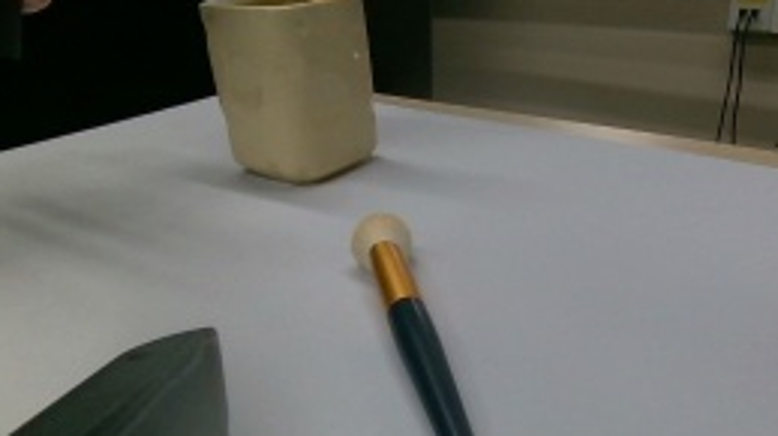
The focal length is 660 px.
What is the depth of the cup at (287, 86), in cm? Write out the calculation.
Physical size ≈ 9.7 cm
Edges: (220, 97), (371, 74)
Apparent size = √((371 - 220)² + (97 - 74)²) = 153 px
Distance from the camera = focal length · physical size / apparent size = 660 · 9.7 / 153 = 41.8 cm
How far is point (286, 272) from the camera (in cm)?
32.1
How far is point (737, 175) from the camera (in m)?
0.412
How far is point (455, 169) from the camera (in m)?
0.442
